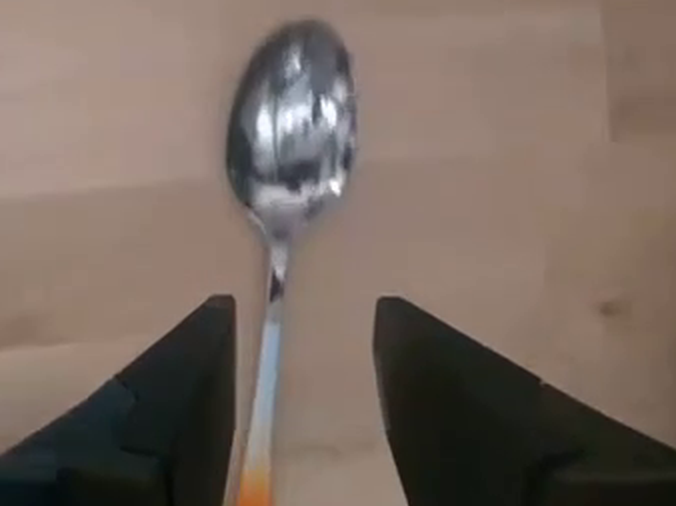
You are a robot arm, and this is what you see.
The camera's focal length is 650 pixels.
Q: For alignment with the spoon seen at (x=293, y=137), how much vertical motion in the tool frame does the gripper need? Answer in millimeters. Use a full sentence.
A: The up/down move of the end effector in its own frame that lines it up with the spoon seen at (x=293, y=137) is 9 mm up.
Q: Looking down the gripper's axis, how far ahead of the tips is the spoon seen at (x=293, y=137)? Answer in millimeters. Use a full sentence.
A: The spoon seen at (x=293, y=137) lies ahead of the gripper tips, along the gripper axis, by 95 mm.
